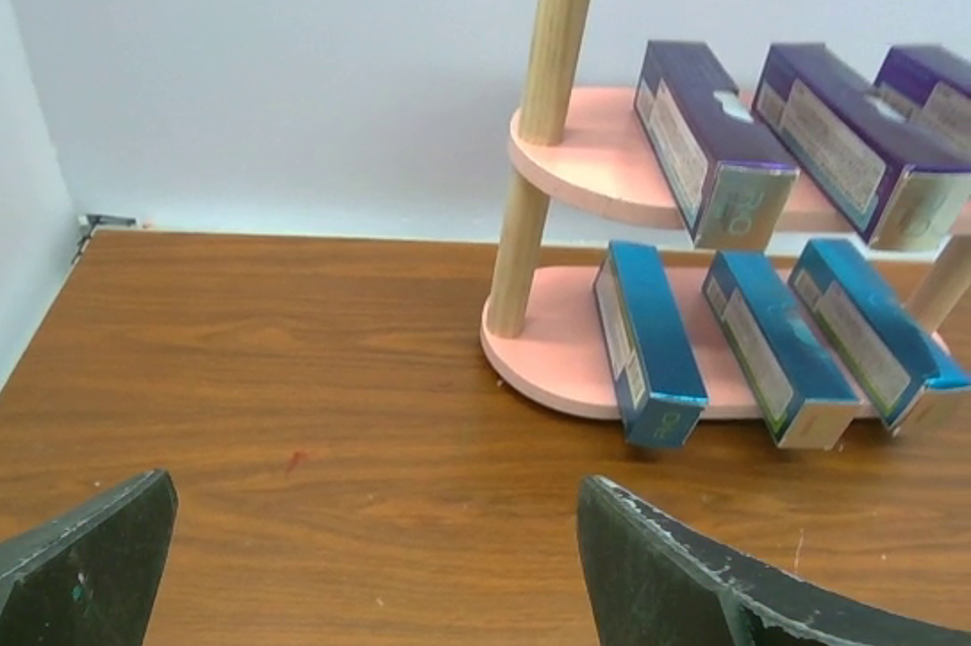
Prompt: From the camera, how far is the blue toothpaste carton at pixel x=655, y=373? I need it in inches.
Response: 18.4 inches

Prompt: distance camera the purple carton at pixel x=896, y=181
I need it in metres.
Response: 0.351 metres

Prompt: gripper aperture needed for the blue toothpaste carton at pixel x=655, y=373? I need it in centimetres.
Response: 6.1 centimetres

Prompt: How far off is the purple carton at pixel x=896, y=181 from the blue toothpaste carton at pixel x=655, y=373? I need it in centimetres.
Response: 17.4 centimetres

